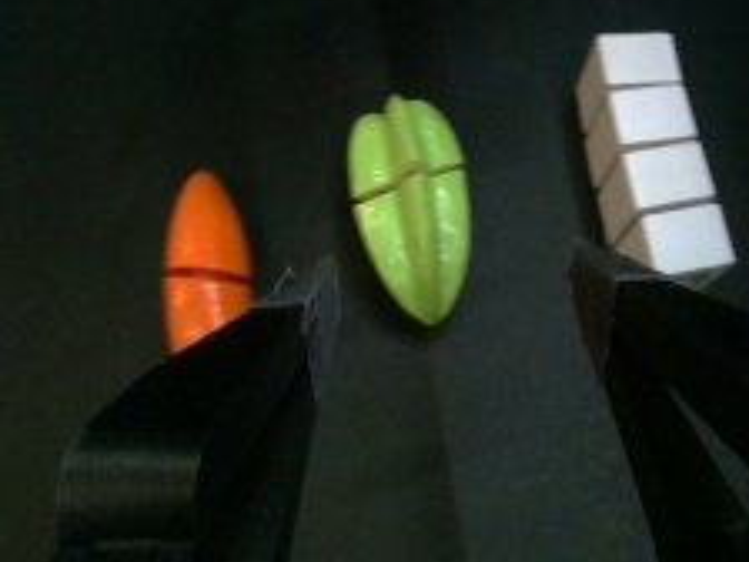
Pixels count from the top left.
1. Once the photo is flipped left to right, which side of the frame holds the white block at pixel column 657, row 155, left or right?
left
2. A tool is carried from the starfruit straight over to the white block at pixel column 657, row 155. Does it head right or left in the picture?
right
